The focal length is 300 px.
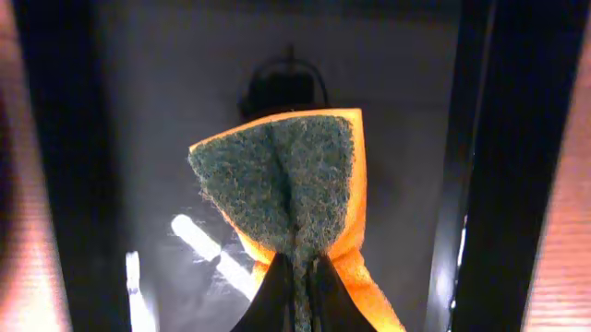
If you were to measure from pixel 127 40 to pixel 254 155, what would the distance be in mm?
90

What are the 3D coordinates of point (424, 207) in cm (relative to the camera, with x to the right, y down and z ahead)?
(7.1, 2.3, 16.0)

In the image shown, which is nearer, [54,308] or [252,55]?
[252,55]

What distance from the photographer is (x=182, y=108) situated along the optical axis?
14.3 cm

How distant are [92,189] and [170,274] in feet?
0.20

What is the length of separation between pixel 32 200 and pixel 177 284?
3.32 inches

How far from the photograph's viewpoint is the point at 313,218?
0.09 metres

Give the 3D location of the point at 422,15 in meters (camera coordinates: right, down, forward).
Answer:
(0.060, -0.070, 0.138)

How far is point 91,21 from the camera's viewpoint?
13.3 cm

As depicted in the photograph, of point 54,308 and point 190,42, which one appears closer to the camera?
point 190,42

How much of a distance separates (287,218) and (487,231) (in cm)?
13.1

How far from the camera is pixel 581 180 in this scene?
0.16m

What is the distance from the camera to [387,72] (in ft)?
0.47

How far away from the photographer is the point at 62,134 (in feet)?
0.47

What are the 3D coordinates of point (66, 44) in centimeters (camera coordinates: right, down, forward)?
(-10.3, -5.4, 13.4)

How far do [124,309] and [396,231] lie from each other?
15.7cm

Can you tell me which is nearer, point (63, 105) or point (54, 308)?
point (63, 105)

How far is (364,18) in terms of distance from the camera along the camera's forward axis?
0.451ft

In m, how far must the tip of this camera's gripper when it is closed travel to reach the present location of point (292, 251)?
0.01

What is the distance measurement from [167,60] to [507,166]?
179 mm

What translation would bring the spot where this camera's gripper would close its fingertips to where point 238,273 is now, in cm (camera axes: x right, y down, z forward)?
(-3.0, 2.5, 7.0)

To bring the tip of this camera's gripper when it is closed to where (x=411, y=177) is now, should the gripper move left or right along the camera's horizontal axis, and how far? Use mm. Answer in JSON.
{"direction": "right", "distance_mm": 62}

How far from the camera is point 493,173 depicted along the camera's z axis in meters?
0.16

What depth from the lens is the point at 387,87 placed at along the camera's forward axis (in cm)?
14.5

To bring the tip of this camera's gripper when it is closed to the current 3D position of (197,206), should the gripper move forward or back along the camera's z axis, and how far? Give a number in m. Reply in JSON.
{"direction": "forward", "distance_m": 0.060}
